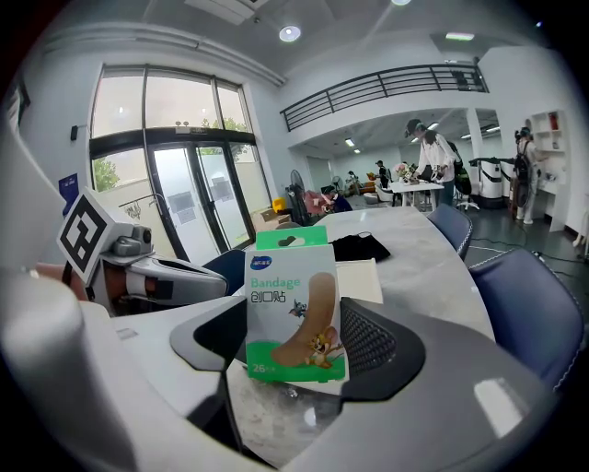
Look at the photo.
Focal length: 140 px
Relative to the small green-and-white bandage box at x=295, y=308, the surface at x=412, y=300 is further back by 0.14 meters.
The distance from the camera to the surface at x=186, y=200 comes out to 2.00 meters.
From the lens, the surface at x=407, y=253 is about 0.37 meters away.
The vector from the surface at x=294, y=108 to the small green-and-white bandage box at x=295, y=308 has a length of 4.91 meters.
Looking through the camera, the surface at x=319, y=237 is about 0.11 meters away.
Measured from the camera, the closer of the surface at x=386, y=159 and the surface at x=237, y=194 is the surface at x=237, y=194.
